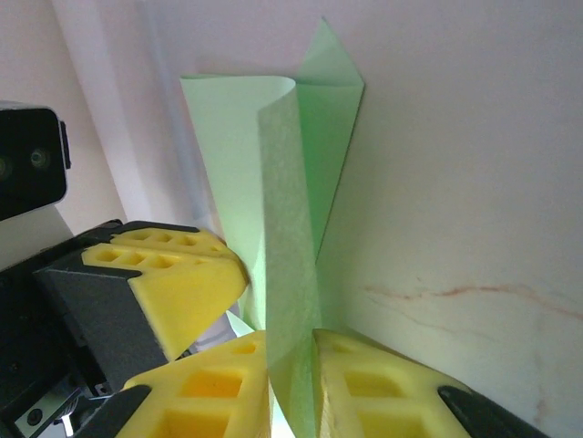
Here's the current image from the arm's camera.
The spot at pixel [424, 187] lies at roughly 5.7 cm from the camera.
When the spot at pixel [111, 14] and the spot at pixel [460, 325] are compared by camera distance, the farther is the spot at pixel [111, 14].
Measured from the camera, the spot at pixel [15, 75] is 55.1 cm away.
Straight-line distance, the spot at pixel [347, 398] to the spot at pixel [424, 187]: 3.7 cm.
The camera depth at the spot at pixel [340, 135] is 6.9 cm.
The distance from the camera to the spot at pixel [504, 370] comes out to 5.5 cm.
